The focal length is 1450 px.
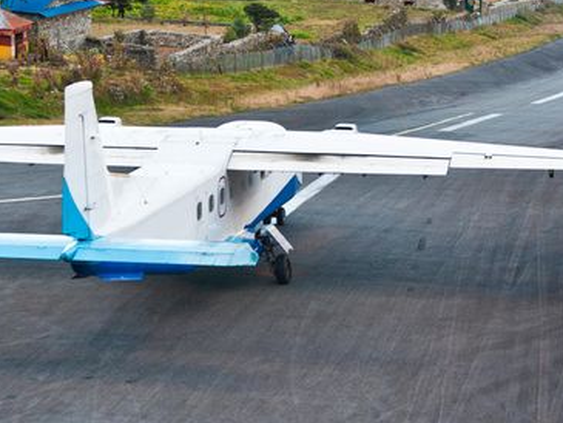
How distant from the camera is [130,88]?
207ft

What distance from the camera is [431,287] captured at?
33.0 m

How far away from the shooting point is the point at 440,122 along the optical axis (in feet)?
204

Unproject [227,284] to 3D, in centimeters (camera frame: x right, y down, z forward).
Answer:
(-121, 165, 3258)

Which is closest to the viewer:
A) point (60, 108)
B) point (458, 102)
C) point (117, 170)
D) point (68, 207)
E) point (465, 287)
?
point (68, 207)

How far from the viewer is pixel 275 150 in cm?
3305

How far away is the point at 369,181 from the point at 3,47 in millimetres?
33855

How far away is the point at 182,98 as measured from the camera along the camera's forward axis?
213ft

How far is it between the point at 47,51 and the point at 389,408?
5048 cm

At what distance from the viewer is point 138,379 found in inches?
1054

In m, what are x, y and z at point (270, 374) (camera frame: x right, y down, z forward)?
(-0.20, 3.06, 27.28)

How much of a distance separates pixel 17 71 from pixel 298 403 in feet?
132

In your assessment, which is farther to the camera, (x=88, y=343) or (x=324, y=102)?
(x=324, y=102)

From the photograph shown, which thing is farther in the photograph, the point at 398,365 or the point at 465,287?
the point at 465,287

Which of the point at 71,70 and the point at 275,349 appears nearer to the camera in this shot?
the point at 275,349

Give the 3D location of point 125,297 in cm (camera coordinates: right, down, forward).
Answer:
(-335, 184, 3123)

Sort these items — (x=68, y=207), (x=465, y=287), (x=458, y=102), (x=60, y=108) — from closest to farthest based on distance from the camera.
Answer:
(x=68, y=207) → (x=465, y=287) → (x=60, y=108) → (x=458, y=102)

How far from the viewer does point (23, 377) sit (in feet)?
87.4

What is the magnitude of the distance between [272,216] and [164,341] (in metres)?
7.36

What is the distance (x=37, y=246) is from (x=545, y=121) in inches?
1612

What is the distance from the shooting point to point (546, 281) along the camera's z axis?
110 ft

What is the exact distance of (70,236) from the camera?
27199 millimetres

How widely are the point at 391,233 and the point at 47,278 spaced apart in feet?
32.3
